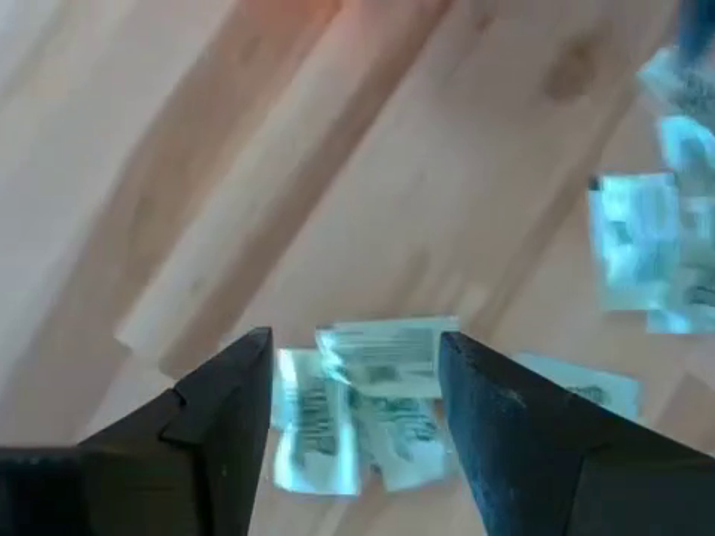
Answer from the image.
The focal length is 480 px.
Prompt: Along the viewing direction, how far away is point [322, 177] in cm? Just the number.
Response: 22.5

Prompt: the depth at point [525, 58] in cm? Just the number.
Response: 23.7

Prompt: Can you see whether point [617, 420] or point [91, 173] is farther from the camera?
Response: point [91, 173]

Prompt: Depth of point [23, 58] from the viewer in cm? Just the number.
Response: 21.9

